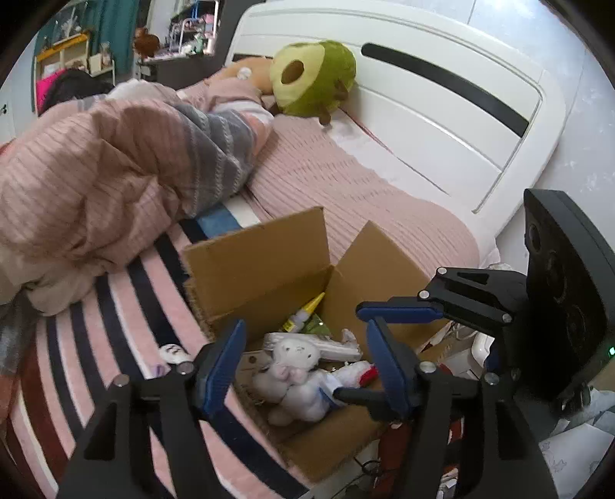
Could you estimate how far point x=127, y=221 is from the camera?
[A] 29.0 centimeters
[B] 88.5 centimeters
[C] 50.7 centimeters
A
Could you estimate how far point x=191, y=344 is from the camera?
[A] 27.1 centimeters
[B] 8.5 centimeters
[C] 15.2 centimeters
A
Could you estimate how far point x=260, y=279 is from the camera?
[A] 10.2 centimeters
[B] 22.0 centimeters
B
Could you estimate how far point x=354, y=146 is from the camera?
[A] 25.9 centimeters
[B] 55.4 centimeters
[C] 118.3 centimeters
B
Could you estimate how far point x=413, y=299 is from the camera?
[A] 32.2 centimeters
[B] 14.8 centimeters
B
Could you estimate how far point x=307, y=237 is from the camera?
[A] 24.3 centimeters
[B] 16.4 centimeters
A
